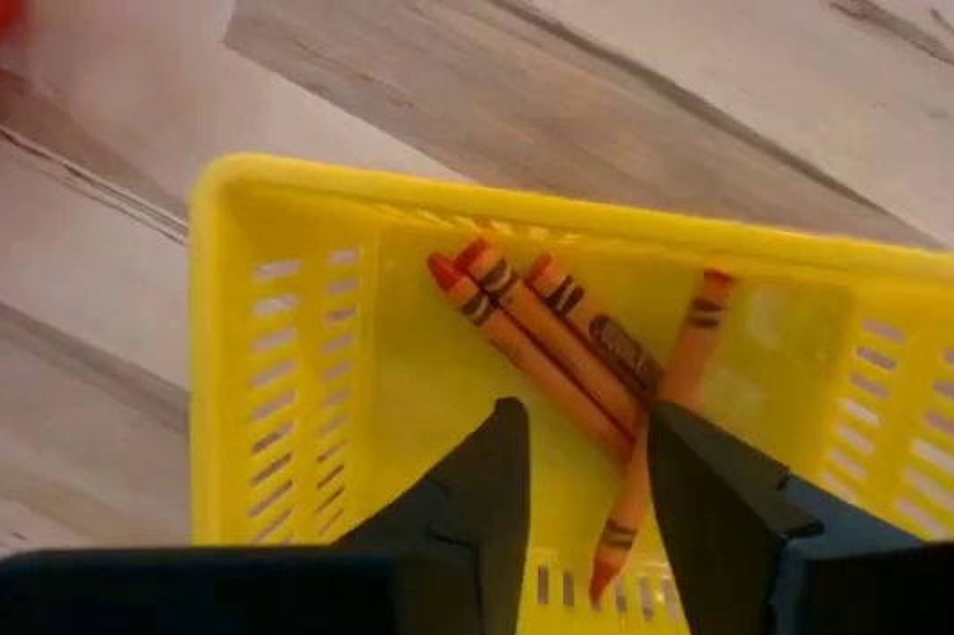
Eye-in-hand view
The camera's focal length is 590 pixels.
From the end effector fingertips to the orange crayon at (569, 299) it is 1.7 inches.
The yellow basket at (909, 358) lies roughly 3.0 inches from the fingertips.
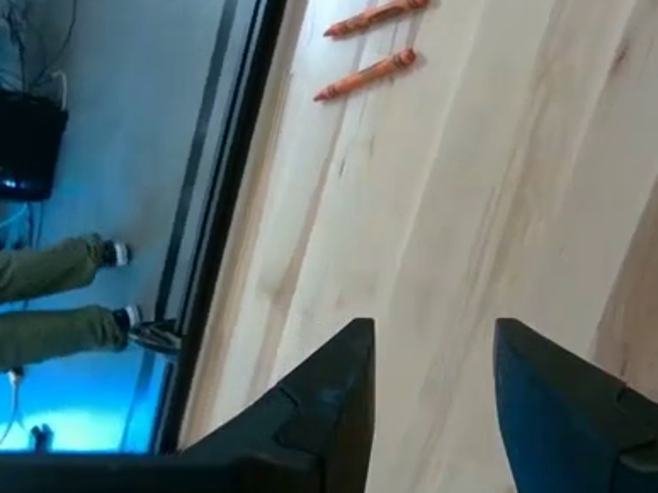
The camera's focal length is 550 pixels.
From the end effector fingertips to the orange crayon at (398, 60) it is 12.1 inches.
